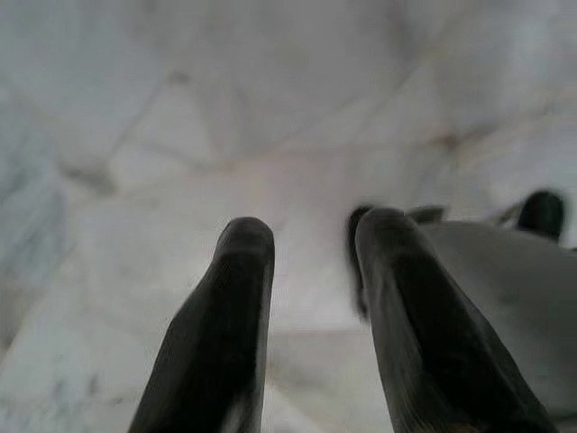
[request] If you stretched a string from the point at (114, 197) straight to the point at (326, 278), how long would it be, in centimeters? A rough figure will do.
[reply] 40cm
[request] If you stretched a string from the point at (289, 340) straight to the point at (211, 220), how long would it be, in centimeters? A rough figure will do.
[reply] 25cm
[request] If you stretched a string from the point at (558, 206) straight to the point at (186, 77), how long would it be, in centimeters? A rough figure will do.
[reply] 65cm
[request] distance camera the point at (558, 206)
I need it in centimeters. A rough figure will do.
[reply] 59cm
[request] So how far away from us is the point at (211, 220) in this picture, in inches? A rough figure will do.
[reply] 25in
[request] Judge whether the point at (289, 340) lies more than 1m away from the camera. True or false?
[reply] False
